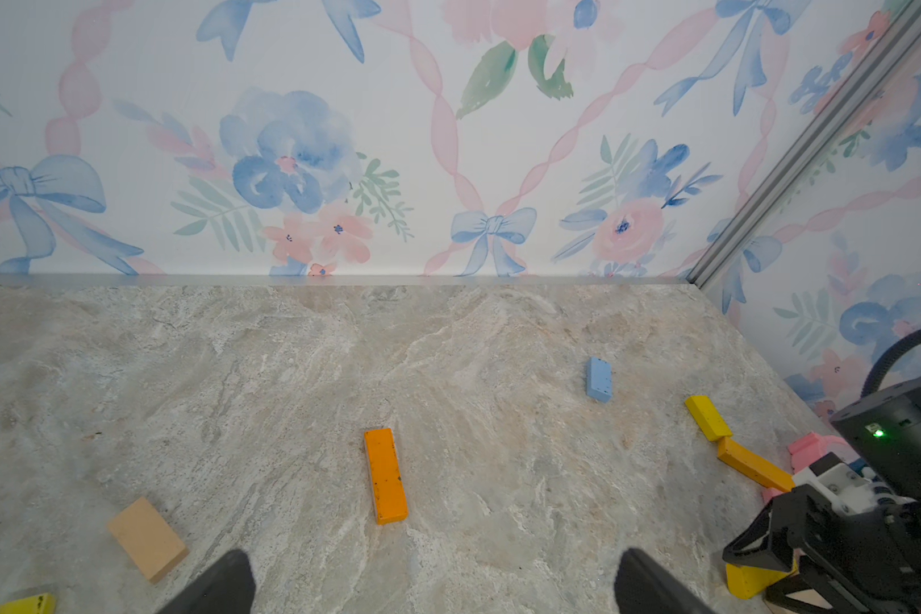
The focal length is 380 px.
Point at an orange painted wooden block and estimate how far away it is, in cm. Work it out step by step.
Position in the image: (390, 501)
Edges: (375, 430), (393, 521)
Apparent size = √((393 - 375)² + (521 - 430)²) = 93 px
Real size ≈ 8.5 cm
Distance = focal length × real size / apparent size = 380 × 8.5 / 93 = 34.7 cm
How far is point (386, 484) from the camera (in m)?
0.363
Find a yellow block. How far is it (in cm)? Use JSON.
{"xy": [704, 413], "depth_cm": 52.0}
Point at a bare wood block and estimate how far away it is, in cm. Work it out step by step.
Position in the image: (140, 529)
Edges: (124, 510), (171, 568)
Apparent size = √((171 - 124)² + (568 - 510)²) = 75 px
Real size ≈ 6.2 cm
Distance = focal length × real size / apparent size = 380 × 6.2 / 75 = 31.4 cm
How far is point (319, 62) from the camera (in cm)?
39.7
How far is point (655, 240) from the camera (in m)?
0.708
